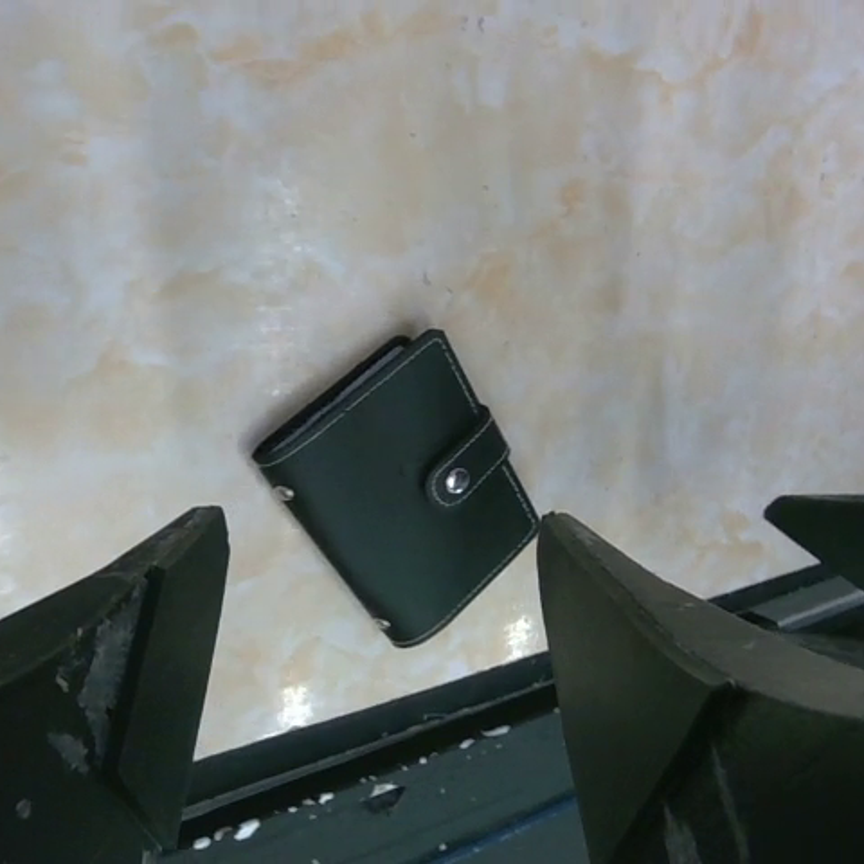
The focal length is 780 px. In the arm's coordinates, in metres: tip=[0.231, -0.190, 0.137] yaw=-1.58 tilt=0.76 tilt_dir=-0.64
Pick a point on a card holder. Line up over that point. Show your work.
Card holder: at (387, 463)
Spot straight below the gripper: (191, 401)
Error right in the picture ≈ 0.065 m
Error up in the picture ≈ -0.028 m
Picture right, in the arm's axes = (cos(yaw), sin(yaw)) = (cos(-1.58), sin(-1.58)) = (-0.009, -1.000)
Picture up, in the arm's axes = (-sin(yaw), cos(yaw)) = (1.000, -0.009)
Move = error right * picture right + error up * picture up = 0.065 * (-0.009, -1.000) + (-0.028) * (1.000, -0.009) = (-0.029, -0.065) m
Goal = tip + move = (0.231, -0.190) + (-0.029, -0.065) = (0.202, -0.255) m
Distance to move = sqrt((-0.029)^2 + (-0.065)^2) = 0.071 m
Lined up to begin with (within 0.02 m)? 0.071 >= 0.02, so no
